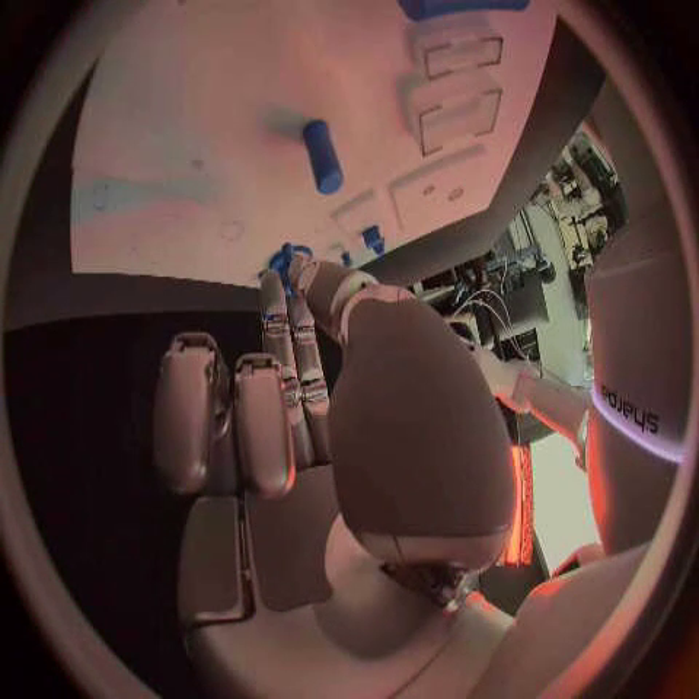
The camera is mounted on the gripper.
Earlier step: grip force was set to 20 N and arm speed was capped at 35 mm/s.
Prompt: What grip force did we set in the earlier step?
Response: Grip force was set to 20 N.

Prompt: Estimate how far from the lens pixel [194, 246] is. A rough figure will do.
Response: 0.15m

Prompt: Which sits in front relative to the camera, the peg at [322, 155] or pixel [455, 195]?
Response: the peg at [322, 155]

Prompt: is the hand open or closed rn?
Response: It's partly closed, with the thumb and two fingers pinched together around a small blue part.

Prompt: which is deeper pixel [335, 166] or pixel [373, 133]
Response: pixel [373, 133]

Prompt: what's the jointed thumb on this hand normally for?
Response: Gripping objects against the fingers

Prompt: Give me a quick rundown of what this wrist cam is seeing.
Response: A multi-fingered robot hand is reaching over a pale work surface with several blue parts and some clear rectangular pieces on it. Two fingers and the thumb are extended to a small blue part near the table edge, while the other two fingers are curled. Cluttered equipment and part of another robot body show in the background on the right.

